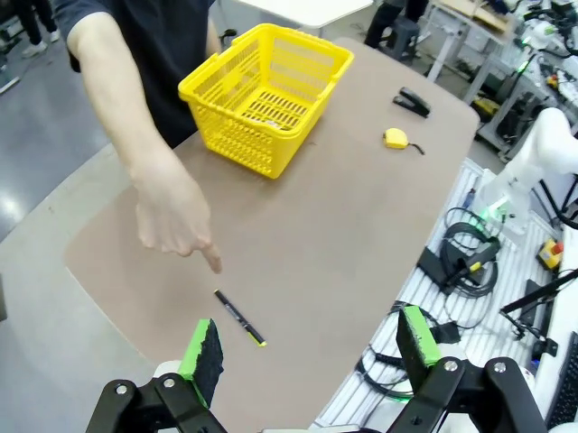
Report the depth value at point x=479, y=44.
212.0 cm

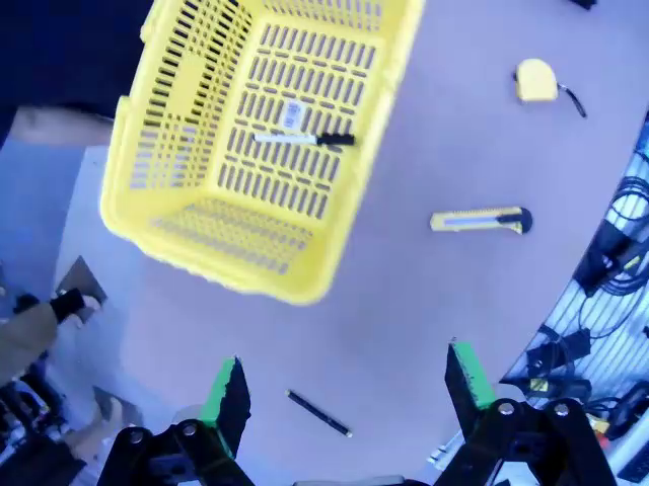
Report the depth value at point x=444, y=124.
45.0 cm

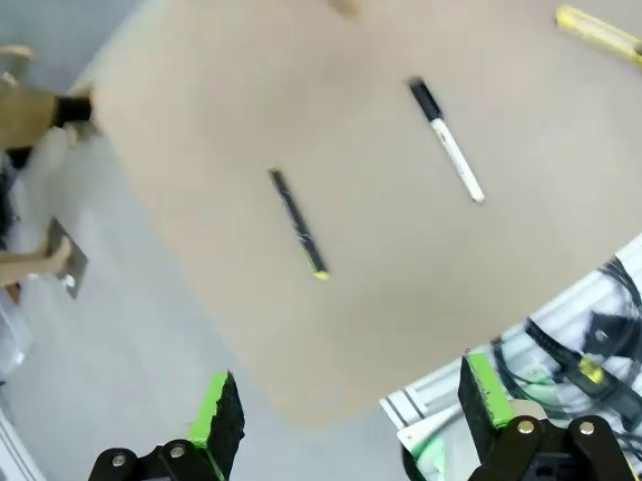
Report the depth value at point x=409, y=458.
56.1 cm

